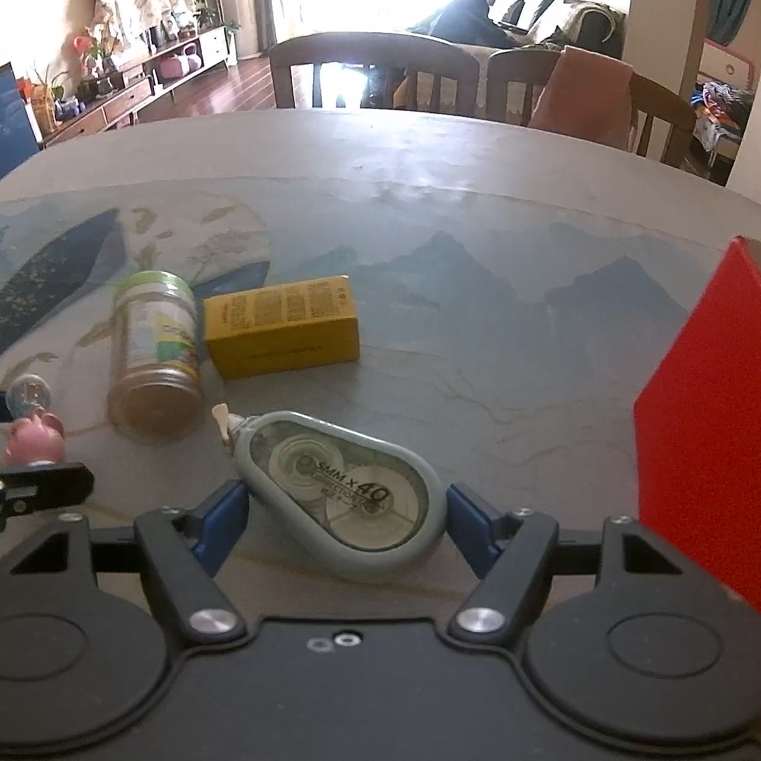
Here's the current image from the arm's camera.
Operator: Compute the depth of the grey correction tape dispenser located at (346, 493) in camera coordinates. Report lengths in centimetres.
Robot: 13.4 centimetres
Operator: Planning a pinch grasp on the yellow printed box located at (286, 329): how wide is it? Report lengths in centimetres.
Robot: 4.1 centimetres
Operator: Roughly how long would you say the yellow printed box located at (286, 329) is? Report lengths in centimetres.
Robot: 6.9 centimetres
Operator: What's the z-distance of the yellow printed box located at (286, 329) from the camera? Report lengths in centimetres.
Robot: 19.7 centimetres
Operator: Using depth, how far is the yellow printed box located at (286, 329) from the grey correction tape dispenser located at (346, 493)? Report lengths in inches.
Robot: 3.5 inches
